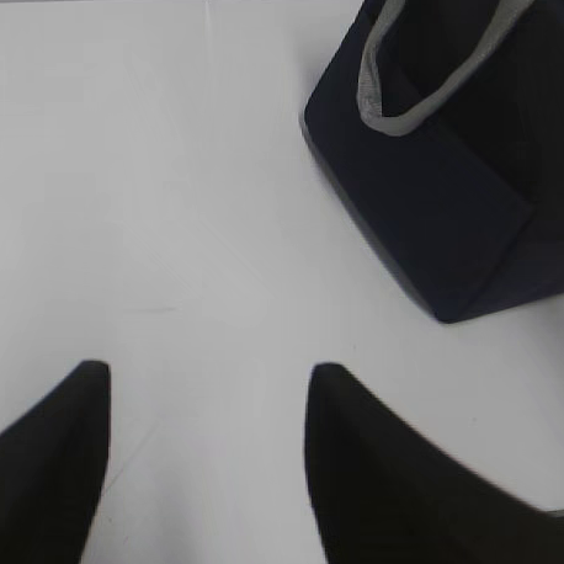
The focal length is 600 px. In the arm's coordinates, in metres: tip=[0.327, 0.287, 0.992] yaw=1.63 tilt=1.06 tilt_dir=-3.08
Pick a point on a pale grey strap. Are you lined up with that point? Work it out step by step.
Pale grey strap: at (520, 3)
Going straight down, the gripper lands: below the image
Gap right in the image ≈ 0.157 m
Gap up in the image ≈ 0.244 m
Image right, in the arm's axes = (cos(yaw), sin(yaw)) = (cos(1.63), sin(1.63)) = (-0.059, 0.998)
Image up, in the arm's axes = (-sin(yaw), cos(yaw)) = (-0.998, -0.059)
Move = gap right · image right + gap up · image up = 0.157 · (-0.059, 0.998) + 0.244 · (-0.998, -0.059) = (-0.253, 0.142) m
Goal = tip + move = (0.327, 0.287) + (-0.253, 0.142) = (0.074, 0.429) m
Distance to move = √((-0.253)² + 0.142²) = 0.290 m
Lined up (within 0.02 m)? 0.290 ≥ 0.02, so no
